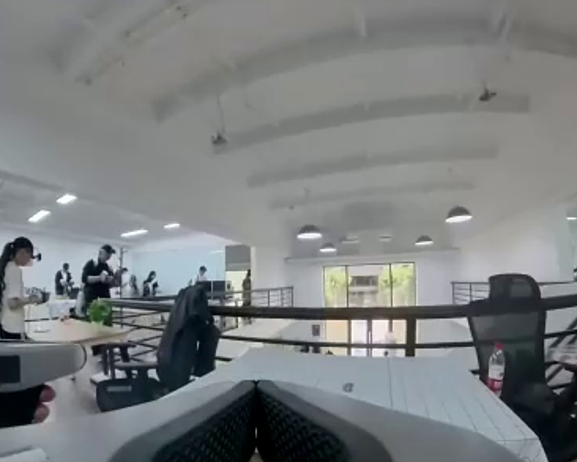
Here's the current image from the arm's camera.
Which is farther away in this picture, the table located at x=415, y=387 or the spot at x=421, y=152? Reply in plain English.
The spot at x=421, y=152 is deeper.
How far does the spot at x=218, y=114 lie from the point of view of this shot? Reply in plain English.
The depth is 307 cm.
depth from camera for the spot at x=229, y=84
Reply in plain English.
The spot at x=229, y=84 sits about 259 cm away.
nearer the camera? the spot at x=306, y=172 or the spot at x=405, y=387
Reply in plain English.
The spot at x=405, y=387 is in front.
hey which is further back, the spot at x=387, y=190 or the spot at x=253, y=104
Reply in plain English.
It's the spot at x=387, y=190.
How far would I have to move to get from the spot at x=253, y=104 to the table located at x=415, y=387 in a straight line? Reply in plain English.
approx 333 cm
